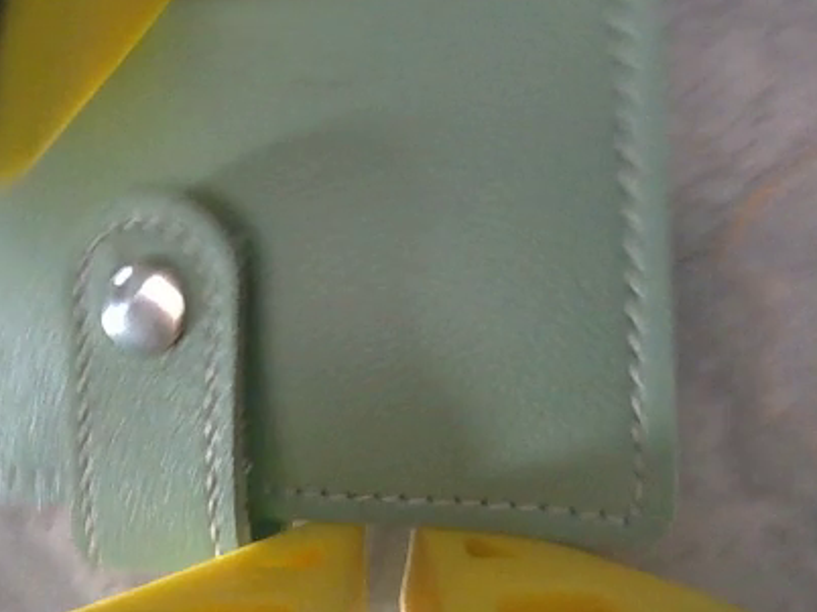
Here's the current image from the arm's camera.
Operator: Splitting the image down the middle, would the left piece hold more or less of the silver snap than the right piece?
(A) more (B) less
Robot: A
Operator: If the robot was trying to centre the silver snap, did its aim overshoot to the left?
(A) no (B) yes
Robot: A
